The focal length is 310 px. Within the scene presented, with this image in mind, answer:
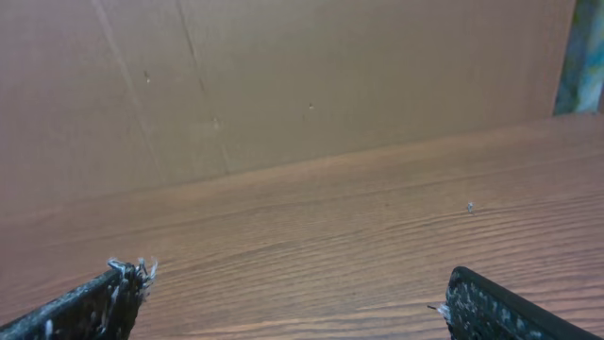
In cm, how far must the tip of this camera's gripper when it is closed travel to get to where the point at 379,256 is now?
28.3

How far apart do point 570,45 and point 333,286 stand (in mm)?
617

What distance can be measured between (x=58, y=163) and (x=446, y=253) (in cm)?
74.8

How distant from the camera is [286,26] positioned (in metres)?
0.537

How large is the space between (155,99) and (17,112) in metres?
0.278

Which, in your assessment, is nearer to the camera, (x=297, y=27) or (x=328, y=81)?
(x=297, y=27)

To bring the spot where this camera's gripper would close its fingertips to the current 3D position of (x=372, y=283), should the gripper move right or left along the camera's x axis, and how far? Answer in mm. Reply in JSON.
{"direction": "right", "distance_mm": 77}

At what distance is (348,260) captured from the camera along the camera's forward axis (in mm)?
359

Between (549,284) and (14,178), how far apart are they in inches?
36.65

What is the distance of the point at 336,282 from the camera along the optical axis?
13.04 inches

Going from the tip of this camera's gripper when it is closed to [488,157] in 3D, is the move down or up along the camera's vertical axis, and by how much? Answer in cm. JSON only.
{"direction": "up", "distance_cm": 5.4}

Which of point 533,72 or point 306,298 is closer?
point 306,298

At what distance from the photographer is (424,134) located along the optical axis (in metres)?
0.621

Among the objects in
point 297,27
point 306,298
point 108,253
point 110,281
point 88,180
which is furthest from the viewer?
point 88,180

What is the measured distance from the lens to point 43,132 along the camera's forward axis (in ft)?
2.019

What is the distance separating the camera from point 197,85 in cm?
57.8

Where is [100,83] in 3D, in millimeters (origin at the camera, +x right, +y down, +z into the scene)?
(-377, -161, 575)

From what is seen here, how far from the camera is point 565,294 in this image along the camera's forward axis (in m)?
0.268

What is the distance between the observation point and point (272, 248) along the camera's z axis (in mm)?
403

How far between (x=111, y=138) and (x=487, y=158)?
0.706m

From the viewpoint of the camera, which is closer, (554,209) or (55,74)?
(554,209)

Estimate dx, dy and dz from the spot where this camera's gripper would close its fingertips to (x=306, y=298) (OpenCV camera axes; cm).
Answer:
(0.7, 10.1, 22.4)

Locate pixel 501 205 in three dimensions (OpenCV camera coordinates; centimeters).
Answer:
(26.1, 4.8, 39.3)

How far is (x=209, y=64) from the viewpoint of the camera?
0.563 meters

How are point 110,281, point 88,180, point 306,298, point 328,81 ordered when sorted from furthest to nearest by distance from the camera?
point 88,180
point 328,81
point 306,298
point 110,281

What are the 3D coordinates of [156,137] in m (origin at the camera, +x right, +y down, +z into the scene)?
(-0.291, -0.063, 0.620)

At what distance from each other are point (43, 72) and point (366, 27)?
0.601 meters
